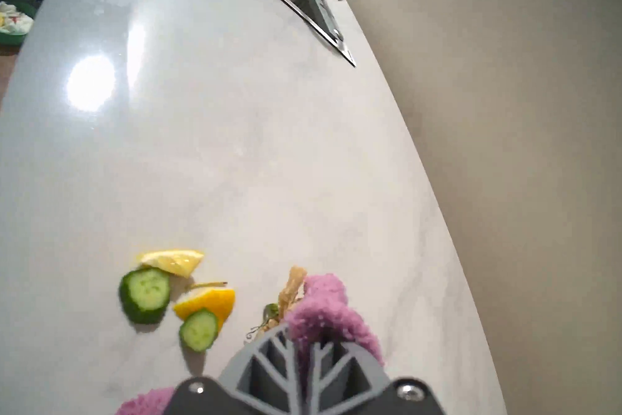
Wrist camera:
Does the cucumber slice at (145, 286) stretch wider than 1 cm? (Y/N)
Y.
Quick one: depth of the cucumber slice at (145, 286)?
Roughly 14.7 cm.
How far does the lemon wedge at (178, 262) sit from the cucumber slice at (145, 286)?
Roughly 2.2 cm.
